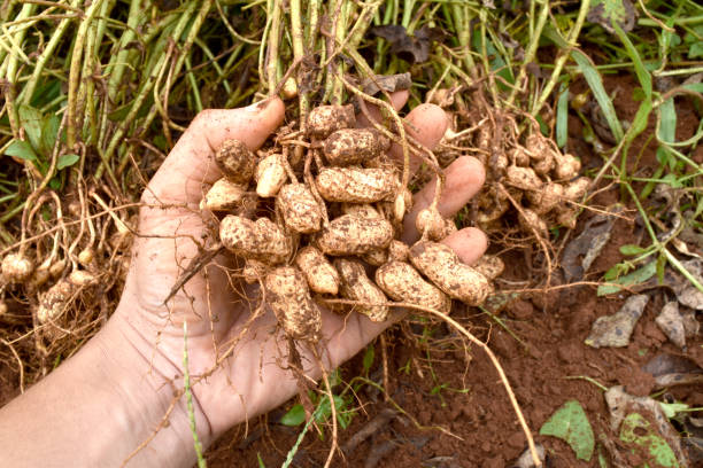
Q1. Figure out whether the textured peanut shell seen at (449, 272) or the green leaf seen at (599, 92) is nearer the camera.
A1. the textured peanut shell

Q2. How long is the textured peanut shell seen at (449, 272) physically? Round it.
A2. around 4 centimetres

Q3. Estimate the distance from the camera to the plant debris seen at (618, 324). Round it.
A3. around 40 centimetres

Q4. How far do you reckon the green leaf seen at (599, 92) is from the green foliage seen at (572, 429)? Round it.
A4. around 18 centimetres

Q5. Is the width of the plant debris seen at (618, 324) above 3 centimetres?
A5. nope

